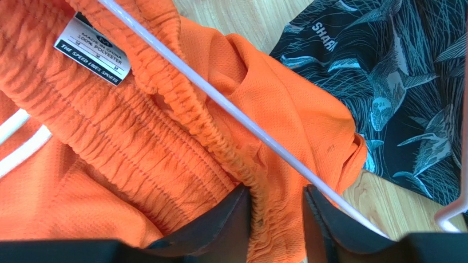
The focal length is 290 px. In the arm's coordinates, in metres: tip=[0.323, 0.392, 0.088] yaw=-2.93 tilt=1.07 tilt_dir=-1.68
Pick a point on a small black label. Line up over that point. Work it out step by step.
Small black label: at (78, 56)
Going straight down, the gripper lands at: (273, 191)
Error right in the image ≈ -0.092 m
Error up in the image ≈ 0.063 m
Image right, in the arm's axes = (cos(yaw), sin(yaw)) = (cos(-2.93), sin(-2.93)) = (-0.978, -0.210)
Image up, in the arm's axes = (-sin(yaw), cos(yaw)) = (0.210, -0.978)
Move = error right × image right + error up × image up = -0.092 × (-0.978, -0.210) + 0.063 × (0.210, -0.978) = (0.103, -0.042) m
Goal = tip + move = (0.323, 0.392) + (0.103, -0.042) = (0.426, 0.350) m
Distance to move = √(0.103² + (-0.042)²) = 0.111 m
Lined up already (within 0.02 m)? 0.111 ≥ 0.02, so no
